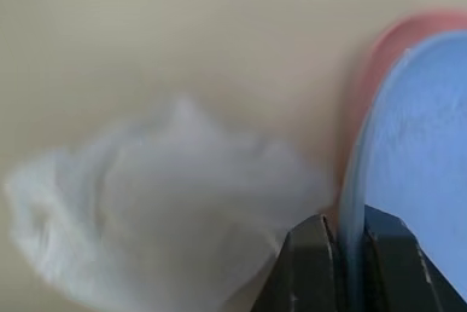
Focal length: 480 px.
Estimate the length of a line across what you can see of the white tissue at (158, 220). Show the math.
Physical size ≈ 8.9 cm
Endpoints: (35, 270), (306, 162)
Apparent size = √((306 − 35)² + (270 − 162)²) = 292 px
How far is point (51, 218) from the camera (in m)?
0.12
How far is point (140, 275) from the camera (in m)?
0.12
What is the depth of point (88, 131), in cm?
13.8
